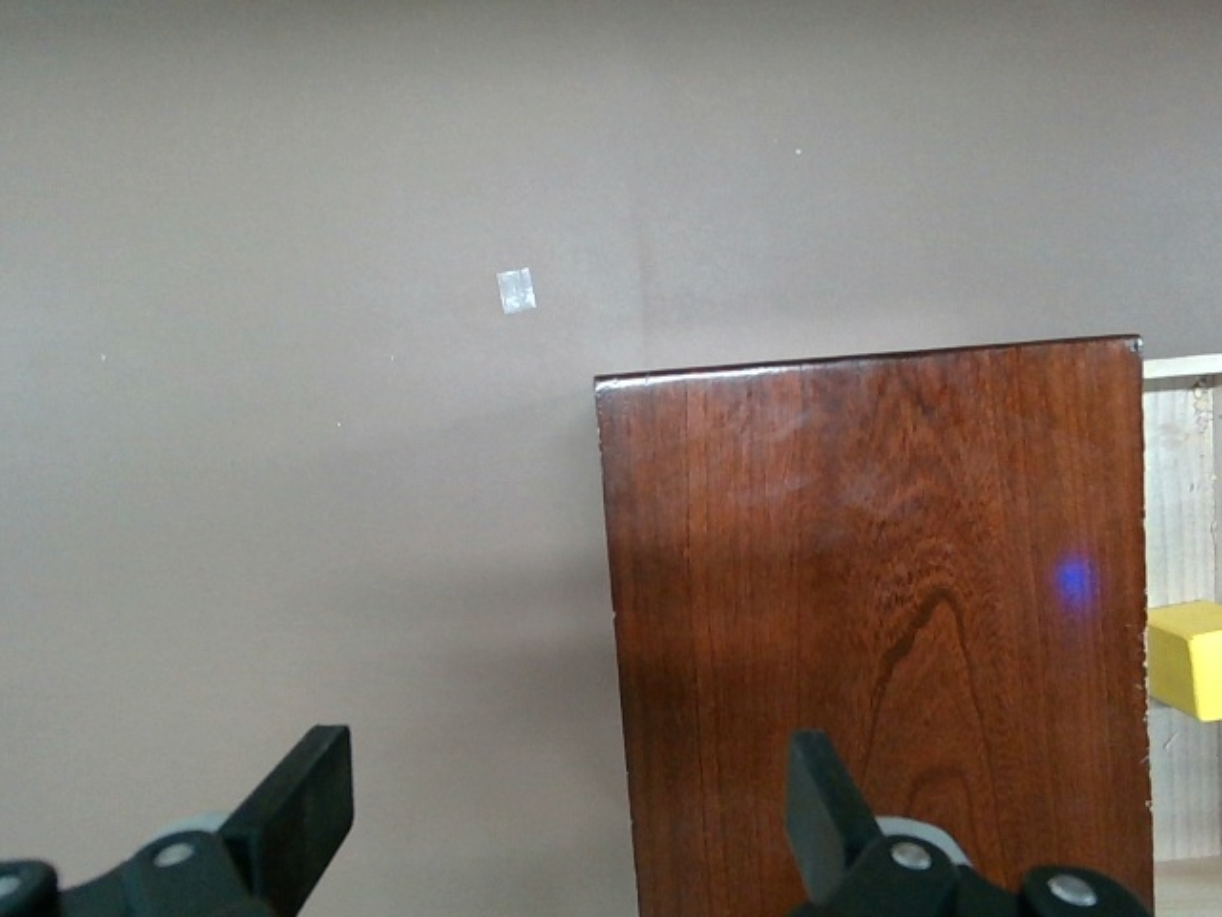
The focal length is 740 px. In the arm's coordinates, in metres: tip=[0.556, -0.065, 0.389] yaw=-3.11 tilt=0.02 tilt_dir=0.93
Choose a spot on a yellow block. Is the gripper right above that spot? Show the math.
Yellow block: pixel (1186, 631)
Going straight down, the gripper lands at: (601, 555)
Error right in the picture ≈ 0.320 m
Error up in the picture ≈ -0.059 m
Picture right, in the arm's axes = (cos(yaw), sin(yaw)) = (cos(-3.11), sin(-3.11)) = (-1.000, -0.032)
Picture up, in the arm's axes = (-sin(yaw), cos(yaw)) = (0.032, -1.000)
Move = error right × picture right + error up × picture up = 0.320 × (-1.000, -0.032) + (-0.059) × (0.032, -1.000) = (-0.322, 0.049) m
New position = tip + move = (0.556, -0.065) + (-0.322, 0.049) = (0.234, -0.016) m
Distance to move = √((-0.322)² + 0.049²) = 0.326 m
Lined up (within 0.02 m)? 0.326 ≥ 0.02, so no
